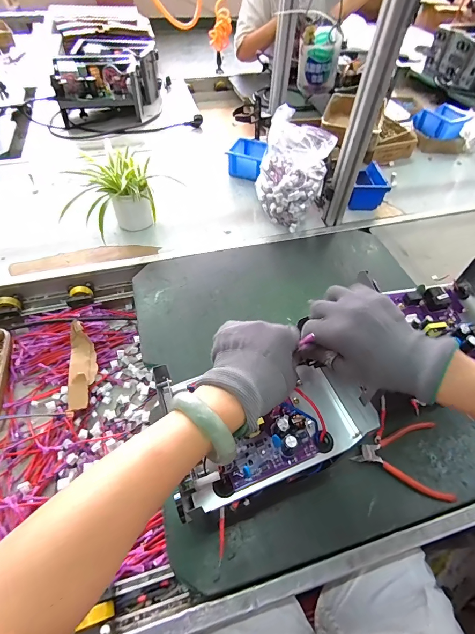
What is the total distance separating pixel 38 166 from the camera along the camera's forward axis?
3.100ft

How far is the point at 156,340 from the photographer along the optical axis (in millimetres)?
615

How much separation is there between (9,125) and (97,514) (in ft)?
4.476

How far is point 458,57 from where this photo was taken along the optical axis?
56.95 inches

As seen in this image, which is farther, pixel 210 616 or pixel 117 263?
pixel 117 263

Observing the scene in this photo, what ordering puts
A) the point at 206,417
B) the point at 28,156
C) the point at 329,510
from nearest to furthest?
the point at 206,417, the point at 329,510, the point at 28,156

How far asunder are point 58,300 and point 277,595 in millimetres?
681

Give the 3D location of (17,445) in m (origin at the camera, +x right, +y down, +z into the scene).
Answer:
(-0.384, 0.225, 0.575)

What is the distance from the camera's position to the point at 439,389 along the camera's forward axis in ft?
0.962

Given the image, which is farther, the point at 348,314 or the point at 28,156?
the point at 28,156

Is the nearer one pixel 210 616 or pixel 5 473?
pixel 210 616

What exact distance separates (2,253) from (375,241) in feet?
2.822

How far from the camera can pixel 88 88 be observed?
107.4cm

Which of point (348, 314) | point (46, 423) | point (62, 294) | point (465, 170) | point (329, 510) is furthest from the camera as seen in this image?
point (465, 170)

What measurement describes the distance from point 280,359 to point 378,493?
311 millimetres

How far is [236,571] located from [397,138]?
1207mm

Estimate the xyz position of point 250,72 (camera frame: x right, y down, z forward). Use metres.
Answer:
(0.058, -1.134, 1.523)

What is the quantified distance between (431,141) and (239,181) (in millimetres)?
673

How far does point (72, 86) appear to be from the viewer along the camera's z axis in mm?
1048

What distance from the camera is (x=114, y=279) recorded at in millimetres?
753

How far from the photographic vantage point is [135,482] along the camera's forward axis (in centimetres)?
22.4

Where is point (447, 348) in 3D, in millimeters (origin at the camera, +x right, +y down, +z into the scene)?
(189, 28, 296)

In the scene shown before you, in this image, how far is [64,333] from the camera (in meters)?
0.675
